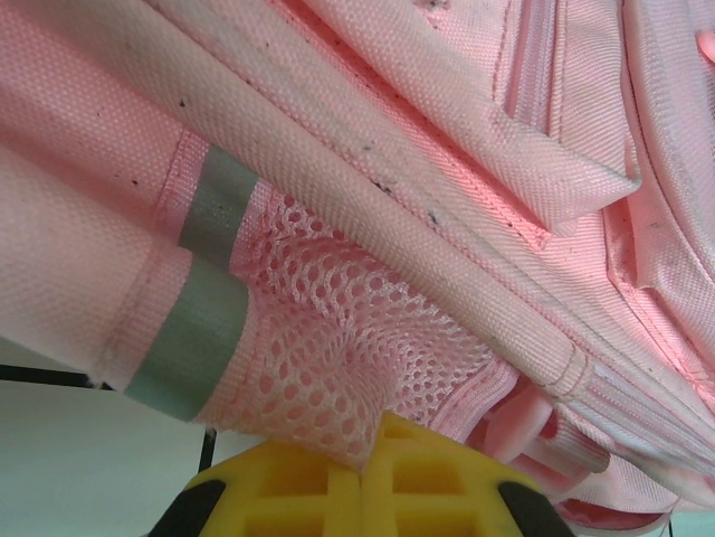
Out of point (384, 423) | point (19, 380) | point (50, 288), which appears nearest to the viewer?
point (50, 288)

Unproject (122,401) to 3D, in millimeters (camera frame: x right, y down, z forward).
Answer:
(-72, 40, 136)

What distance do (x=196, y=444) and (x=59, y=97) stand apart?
11.3cm

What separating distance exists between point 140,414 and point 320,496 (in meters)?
0.099

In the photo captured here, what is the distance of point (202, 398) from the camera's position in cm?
6.4

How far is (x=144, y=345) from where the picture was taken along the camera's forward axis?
0.061 meters

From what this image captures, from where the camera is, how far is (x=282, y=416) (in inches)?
2.63

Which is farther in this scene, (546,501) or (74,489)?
(74,489)

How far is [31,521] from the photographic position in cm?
11.8

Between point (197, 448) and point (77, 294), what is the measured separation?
10.3cm

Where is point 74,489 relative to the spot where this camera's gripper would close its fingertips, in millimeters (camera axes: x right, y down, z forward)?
(-81, 28, 31)

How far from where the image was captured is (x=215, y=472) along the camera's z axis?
67 mm

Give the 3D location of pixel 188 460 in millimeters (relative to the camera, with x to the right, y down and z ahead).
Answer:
(-54, 61, 142)

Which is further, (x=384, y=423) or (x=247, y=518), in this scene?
(x=384, y=423)

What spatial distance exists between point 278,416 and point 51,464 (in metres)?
0.098

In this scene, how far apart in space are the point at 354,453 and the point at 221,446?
9.7cm

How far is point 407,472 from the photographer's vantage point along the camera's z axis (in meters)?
0.071

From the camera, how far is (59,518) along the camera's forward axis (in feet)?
0.398

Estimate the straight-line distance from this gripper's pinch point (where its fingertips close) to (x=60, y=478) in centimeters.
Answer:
9.3

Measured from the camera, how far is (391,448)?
0.242ft

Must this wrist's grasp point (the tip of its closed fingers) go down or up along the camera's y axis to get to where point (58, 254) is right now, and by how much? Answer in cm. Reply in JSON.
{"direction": "up", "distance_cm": 3.6}

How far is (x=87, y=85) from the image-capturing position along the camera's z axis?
69 mm

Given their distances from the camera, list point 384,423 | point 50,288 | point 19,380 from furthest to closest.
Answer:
point 19,380, point 384,423, point 50,288

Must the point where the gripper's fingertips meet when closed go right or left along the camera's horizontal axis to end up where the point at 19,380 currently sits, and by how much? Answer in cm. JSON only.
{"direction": "left", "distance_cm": 9.6}

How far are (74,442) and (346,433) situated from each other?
10.2 centimetres

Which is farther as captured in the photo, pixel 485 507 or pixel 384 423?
pixel 384 423

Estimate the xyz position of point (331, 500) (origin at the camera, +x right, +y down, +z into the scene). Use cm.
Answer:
(-0.3, 3.1, 6.0)
